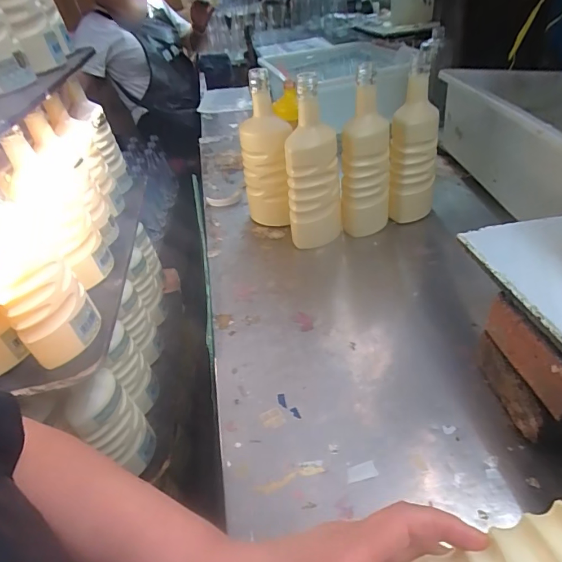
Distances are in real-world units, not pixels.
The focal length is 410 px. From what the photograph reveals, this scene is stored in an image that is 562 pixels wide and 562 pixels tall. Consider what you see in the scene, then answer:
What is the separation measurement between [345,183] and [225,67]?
94.6 cm

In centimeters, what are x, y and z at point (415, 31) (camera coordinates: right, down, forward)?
(37.0, -68.8, 113.3)

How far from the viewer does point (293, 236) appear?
26.80 inches

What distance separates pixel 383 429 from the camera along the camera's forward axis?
16.33 inches

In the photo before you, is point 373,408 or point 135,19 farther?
point 135,19

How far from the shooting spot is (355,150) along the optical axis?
0.61 meters

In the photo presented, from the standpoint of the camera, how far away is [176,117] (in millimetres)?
1412

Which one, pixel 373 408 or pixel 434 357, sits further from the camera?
pixel 434 357

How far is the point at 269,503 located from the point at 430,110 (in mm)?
565

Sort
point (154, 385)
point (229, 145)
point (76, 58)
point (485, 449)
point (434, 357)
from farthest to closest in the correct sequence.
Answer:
point (229, 145) → point (154, 385) → point (76, 58) → point (434, 357) → point (485, 449)

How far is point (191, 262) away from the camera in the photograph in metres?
1.31

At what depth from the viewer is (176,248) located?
1.32 m

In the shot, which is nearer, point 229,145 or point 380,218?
point 380,218

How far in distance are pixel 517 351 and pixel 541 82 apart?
656 millimetres

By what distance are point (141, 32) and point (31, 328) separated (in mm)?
1069

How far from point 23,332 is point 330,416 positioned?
1.162 feet

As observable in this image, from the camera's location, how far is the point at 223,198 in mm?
833

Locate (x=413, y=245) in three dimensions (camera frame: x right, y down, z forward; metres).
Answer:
(0.216, -0.058, 0.668)

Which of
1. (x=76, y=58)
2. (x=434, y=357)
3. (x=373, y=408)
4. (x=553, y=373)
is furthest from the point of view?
(x=76, y=58)

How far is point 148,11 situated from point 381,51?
0.64 m

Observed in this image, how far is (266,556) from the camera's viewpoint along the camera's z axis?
0.23m

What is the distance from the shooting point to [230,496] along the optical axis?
1.237 feet

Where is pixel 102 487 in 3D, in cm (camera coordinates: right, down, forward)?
(-12.6, 14.6, 28.9)
